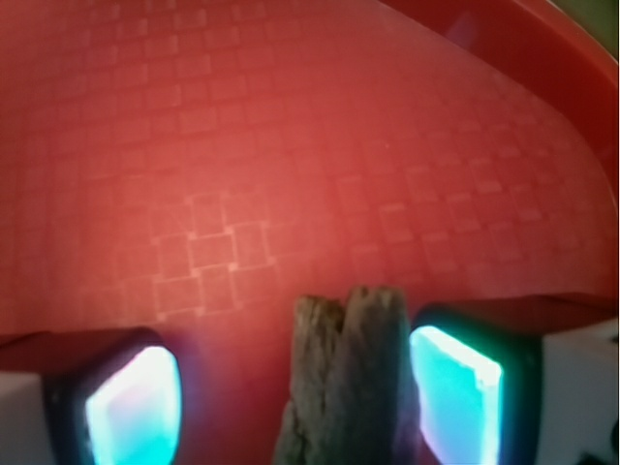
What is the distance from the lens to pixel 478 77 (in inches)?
3.66

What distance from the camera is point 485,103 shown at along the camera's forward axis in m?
0.091

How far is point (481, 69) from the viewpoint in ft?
0.307

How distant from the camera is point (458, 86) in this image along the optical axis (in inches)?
3.62

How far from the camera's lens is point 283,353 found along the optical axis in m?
0.076

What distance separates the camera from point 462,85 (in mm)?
92

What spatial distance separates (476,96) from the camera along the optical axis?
0.092m

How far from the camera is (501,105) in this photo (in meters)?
0.091

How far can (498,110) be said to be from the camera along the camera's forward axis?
9.1cm
